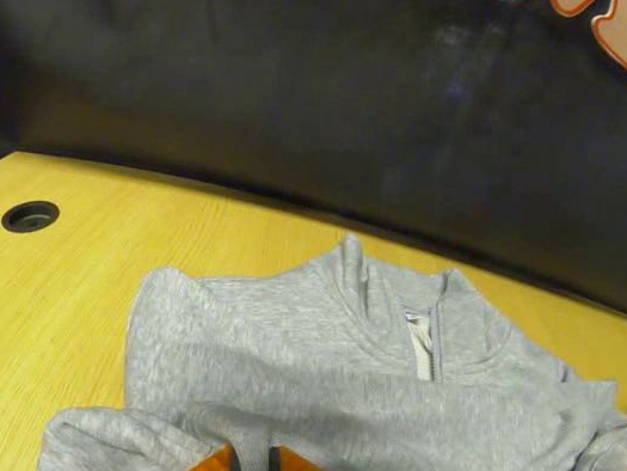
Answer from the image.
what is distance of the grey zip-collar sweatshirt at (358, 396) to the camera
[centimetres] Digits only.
19.2
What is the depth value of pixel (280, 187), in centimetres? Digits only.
36.3
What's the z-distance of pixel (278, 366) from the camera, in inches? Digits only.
7.7
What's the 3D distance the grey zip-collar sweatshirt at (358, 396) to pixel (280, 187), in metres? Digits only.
0.236
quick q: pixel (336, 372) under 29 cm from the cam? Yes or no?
yes
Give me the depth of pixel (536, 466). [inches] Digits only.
7.0
